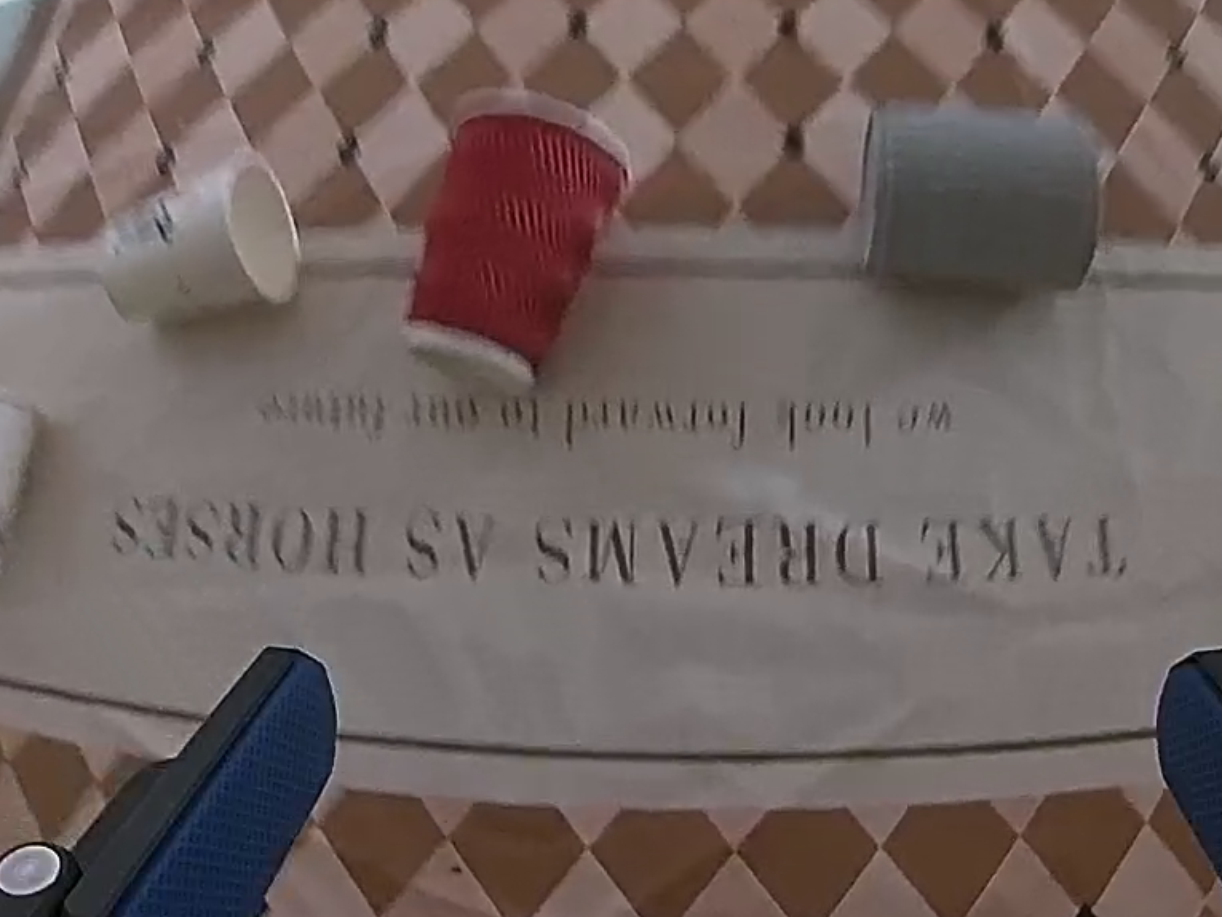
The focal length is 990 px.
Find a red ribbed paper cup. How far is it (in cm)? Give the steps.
Position in the image: (527, 194)
Edges: (442, 366), (564, 104)
Apparent size = sqrt((564 - 442)**2 + (366 - 104)**2) = 289 px
True size ~ 12.3 cm
Distance from the camera = focal length * true size / apparent size = 990 * 12.3 / 289 = 42.1 cm
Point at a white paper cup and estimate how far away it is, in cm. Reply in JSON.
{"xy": [216, 245], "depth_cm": 40.0}
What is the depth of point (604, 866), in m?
0.364
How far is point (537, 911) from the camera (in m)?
0.354
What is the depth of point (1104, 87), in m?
0.528
